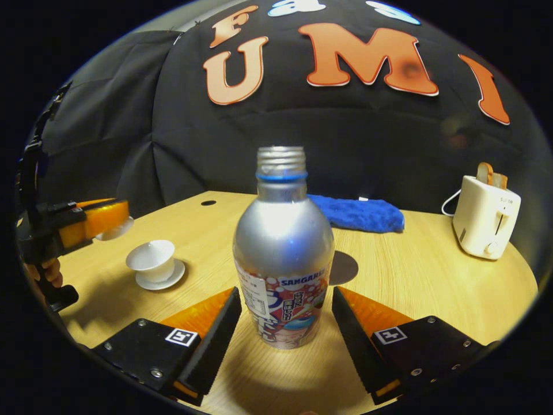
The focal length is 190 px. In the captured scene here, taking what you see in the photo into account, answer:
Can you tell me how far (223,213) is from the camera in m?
0.542

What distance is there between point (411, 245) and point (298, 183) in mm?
338

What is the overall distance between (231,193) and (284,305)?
0.686m

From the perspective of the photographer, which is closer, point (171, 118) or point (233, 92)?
point (233, 92)

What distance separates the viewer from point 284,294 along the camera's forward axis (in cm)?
8.7

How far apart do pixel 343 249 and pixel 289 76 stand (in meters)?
0.530

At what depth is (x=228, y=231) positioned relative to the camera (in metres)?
0.424

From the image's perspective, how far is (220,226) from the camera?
0.451 metres

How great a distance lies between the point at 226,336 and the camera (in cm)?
9.2

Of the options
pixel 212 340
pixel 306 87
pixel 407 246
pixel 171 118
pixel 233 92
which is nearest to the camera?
pixel 212 340

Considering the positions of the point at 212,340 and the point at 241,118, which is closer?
the point at 212,340

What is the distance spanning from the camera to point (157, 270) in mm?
209

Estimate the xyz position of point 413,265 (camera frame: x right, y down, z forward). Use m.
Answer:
(0.225, 0.107, 0.229)

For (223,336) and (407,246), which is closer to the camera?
(223,336)

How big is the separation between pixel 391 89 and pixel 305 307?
520 millimetres

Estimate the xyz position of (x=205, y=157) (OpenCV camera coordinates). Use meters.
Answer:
(-0.301, -0.239, 0.716)

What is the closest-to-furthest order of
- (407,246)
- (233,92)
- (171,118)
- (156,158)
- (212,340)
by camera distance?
(212,340)
(407,246)
(233,92)
(171,118)
(156,158)

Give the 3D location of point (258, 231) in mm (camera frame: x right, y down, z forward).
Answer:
(-8, 13, 84)

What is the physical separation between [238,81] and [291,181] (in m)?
0.640

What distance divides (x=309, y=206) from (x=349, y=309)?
8.5cm

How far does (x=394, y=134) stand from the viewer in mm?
359

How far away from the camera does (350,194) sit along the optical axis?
508mm

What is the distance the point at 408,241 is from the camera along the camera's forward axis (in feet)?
0.994
